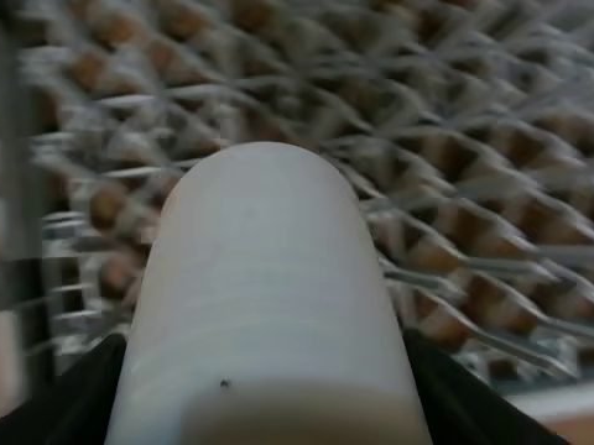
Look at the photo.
camera range to the small whitish cup at (260, 272) ... 80mm
point (207, 275) depth from viewpoint ... 81mm
point (541, 288) camera range ... 324mm
